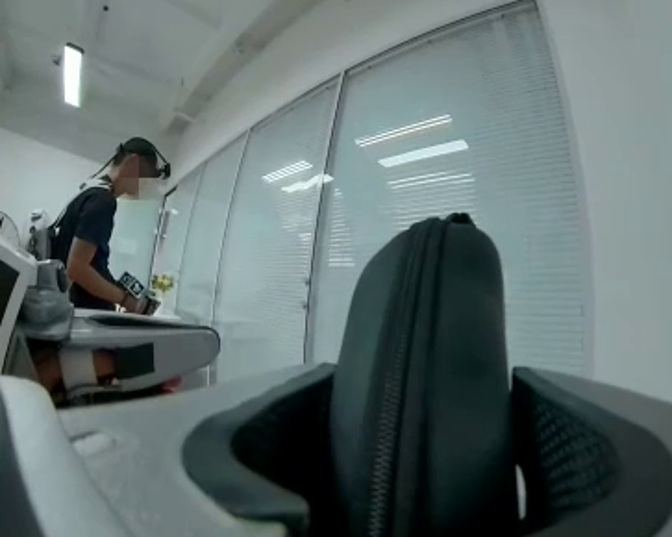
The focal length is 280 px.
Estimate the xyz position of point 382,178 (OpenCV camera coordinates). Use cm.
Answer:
(18.0, -37.0, 111.1)

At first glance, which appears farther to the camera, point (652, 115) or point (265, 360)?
point (265, 360)

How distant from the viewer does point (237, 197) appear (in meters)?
2.129

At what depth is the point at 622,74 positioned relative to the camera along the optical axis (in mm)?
422

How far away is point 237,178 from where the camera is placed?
7.239 feet

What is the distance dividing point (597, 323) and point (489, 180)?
1.766 ft

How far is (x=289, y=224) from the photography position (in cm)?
153.0

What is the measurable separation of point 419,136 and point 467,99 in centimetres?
24.2

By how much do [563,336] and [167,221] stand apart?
15.103 feet

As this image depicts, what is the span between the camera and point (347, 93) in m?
1.406

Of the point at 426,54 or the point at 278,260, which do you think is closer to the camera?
the point at 426,54

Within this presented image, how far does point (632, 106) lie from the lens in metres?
0.414

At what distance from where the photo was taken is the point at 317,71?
1.653m

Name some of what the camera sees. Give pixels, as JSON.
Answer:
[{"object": "person", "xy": [110, 223]}, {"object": "case", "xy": [423, 408]}]

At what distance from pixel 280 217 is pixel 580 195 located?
1442 mm

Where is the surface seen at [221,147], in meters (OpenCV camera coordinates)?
(-1.185, -1.150, 2.679)

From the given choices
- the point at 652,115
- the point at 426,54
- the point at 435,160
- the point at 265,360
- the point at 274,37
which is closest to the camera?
the point at 652,115

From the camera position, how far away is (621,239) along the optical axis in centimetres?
45.5
